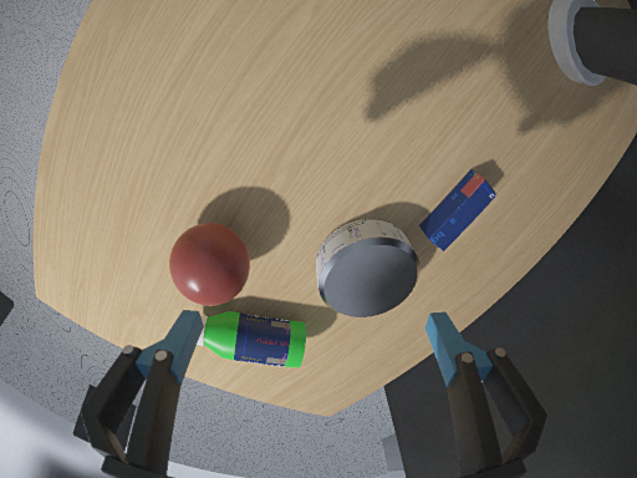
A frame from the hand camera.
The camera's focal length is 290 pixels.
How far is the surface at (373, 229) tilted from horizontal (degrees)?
90

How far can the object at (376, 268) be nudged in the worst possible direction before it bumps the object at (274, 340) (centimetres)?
4

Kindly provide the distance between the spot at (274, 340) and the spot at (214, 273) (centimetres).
10

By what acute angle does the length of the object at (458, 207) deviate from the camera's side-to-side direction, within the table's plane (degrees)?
53

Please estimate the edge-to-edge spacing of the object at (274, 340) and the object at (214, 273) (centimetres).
4

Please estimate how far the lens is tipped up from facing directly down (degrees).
33

